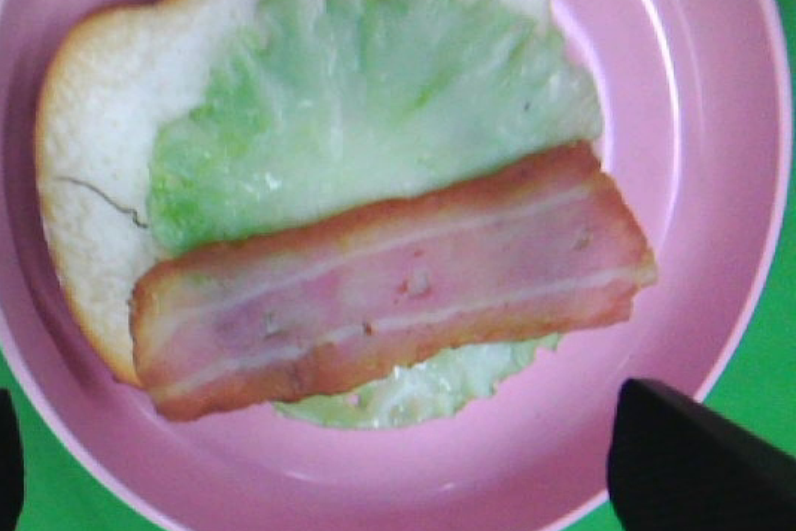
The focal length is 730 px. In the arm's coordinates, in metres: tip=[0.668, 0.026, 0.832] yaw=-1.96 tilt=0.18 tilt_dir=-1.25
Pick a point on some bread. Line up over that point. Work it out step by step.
Bread: pixel (128, 70)
Going straight down, the gripper lands at: (273, 303)
Gap right in the image ~ -0.034 m
Gap up in the image ~ 0.056 m
Image right, in the arm's axes = (cos(yaw), sin(yaw)) = (cos(-1.96), sin(-1.96)) = (-0.379, -0.925)
Image up, in the arm's axes = (-sin(yaw), cos(yaw)) = (0.925, -0.379)
Move = gap right * image right + gap up * image up = -0.034 * (-0.379, -0.925) + 0.056 * (0.925, -0.379) = (0.065, 0.010) m
Goal = tip + move = (0.668, 0.026) + (0.065, 0.010) = (0.733, 0.036) m
Distance to move = sqrt(0.065**2 + 0.010**2) = 0.066 m
Already lined up (within 0.02 m)? 0.066 >= 0.02, so no
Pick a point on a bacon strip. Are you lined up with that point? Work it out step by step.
Bacon strip: pixel (532, 249)
Going straight down, the gripper lands at: (273, 303)
Gap right in the image ~ 0.070 m
Gap up in the image ~ 0.012 m
Image right, in the arm's axes = (cos(yaw), sin(yaw)) = (cos(-1.96), sin(-1.96)) = (-0.379, -0.925)
Image up, in the arm's axes = (-sin(yaw), cos(yaw)) = (0.925, -0.379)
Move = gap right * image right + gap up * image up = 0.070 * (-0.379, -0.925) + 0.012 * (0.925, -0.379) = (-0.015, -0.069) m
Goal = tip + move = (0.668, 0.026) + (-0.015, -0.069) = (0.653, -0.043) m
Distance to move = sqrt((-0.015)**2 + (-0.069)**2) = 0.071 m
Lined up (within 0.02 m)? 0.071 >= 0.02, so no
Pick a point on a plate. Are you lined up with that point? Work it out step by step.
Plate: pixel (662, 3)
Going straight down, the gripper lands at: (273, 303)
Gap right in the image ~ 0.107 m
Gap up in the image ~ 0.076 m
Image right, in the arm's axes = (cos(yaw), sin(yaw)) = (cos(-1.96), sin(-1.96)) = (-0.379, -0.925)
Image up, in the arm's axes = (-sin(yaw), cos(yaw)) = (0.925, -0.379)
Move = gap right * image right + gap up * image up = 0.107 * (-0.379, -0.925) + 0.076 * (0.925, -0.379) = (0.030, -0.128) m
Goal = tip + move = (0.668, 0.026) + (0.030, -0.128) = (0.698, -0.102) m
Distance to move = sqrt(0.030**2 + (-0.128)**2) = 0.131 m
Lined up (within 0.02 m)? 0.131 >= 0.02, so no
